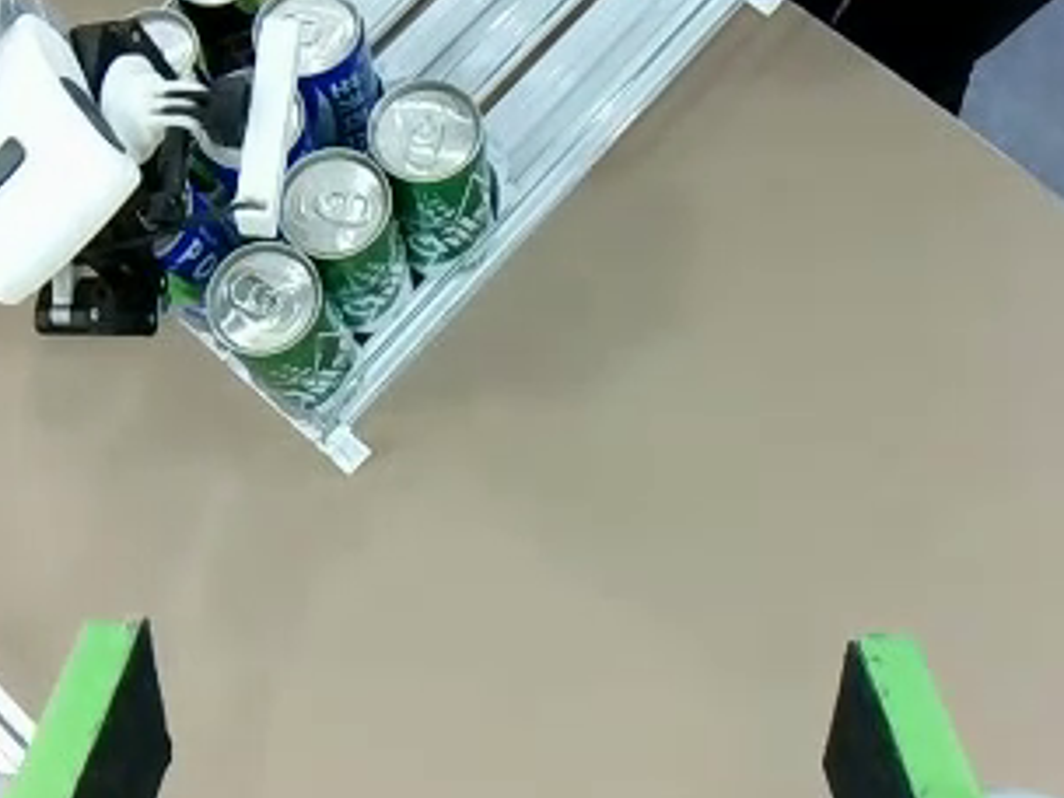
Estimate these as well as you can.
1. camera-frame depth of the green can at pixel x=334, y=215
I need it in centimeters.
55.0 centimeters
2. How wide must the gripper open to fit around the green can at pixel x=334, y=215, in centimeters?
4.0 centimeters
